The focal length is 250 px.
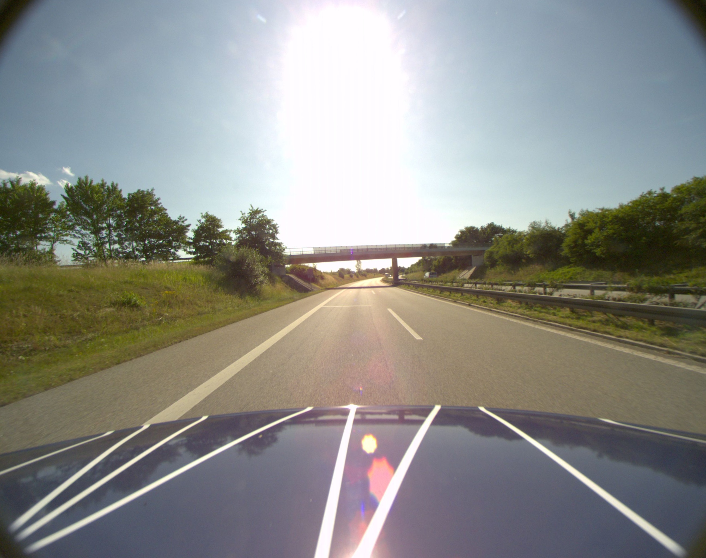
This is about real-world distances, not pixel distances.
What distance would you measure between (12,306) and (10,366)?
311 cm

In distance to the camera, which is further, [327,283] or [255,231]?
[327,283]

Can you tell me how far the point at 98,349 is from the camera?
7509mm

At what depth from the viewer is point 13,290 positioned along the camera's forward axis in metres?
8.21

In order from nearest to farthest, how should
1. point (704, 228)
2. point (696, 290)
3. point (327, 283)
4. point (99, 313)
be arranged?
point (696, 290), point (99, 313), point (704, 228), point (327, 283)

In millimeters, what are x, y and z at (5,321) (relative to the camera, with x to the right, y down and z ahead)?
(-9526, 1070, 6767)

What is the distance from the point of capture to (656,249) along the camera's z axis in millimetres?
21190

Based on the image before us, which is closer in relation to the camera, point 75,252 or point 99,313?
point 99,313

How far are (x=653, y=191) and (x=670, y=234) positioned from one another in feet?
16.4

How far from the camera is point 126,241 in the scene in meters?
28.6

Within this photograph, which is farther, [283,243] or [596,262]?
[283,243]

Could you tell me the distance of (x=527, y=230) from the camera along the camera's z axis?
3684cm

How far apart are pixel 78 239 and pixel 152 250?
7860mm

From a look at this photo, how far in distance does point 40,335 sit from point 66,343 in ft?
2.29

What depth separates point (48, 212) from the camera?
2759 cm

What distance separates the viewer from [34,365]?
608 centimetres

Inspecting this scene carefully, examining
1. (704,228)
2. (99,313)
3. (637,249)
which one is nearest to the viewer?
(99,313)

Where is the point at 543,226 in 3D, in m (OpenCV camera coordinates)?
(27.48, -7.99, 36.08)

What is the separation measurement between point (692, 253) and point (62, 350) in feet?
115

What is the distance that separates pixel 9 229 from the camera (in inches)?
994

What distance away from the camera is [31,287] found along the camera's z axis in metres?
8.84

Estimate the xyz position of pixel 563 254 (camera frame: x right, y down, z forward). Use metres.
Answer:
(25.53, -3.37, 30.29)

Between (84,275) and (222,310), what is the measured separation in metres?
6.14
